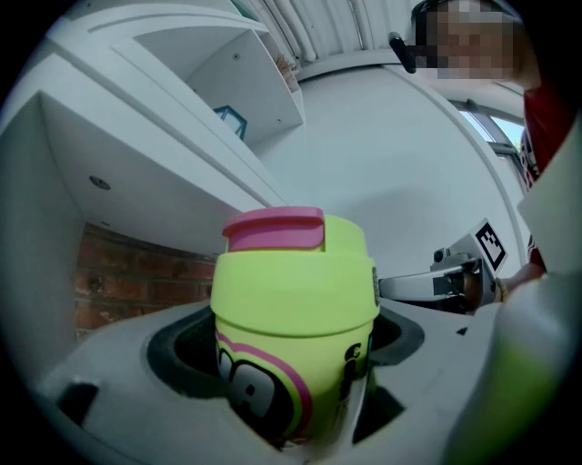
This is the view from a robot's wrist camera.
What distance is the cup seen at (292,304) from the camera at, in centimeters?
About 4.4 centimeters.
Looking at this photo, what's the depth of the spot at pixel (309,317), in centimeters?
4.4 centimeters.
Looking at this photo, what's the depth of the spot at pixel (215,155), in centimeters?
Estimated at 6.1 centimeters.
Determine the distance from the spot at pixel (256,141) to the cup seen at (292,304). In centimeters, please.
It comes to 44.7 centimeters.
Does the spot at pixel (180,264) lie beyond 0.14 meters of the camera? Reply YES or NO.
YES
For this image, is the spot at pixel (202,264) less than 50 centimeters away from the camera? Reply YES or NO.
YES
